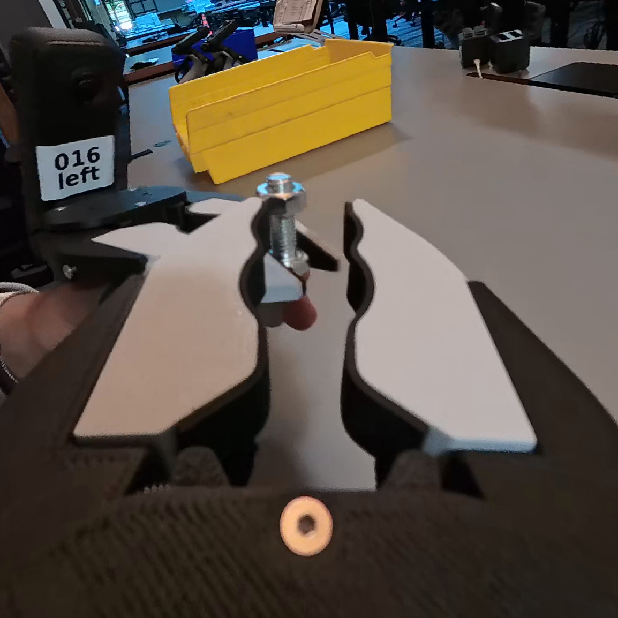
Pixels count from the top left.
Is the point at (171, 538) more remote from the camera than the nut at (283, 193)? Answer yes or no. No
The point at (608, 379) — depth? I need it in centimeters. 23 centimeters
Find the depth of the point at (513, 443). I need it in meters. 0.07 meters
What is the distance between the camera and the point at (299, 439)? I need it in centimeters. 24 centimeters
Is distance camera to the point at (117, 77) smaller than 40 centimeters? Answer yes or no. Yes
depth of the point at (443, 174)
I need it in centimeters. 43 centimeters
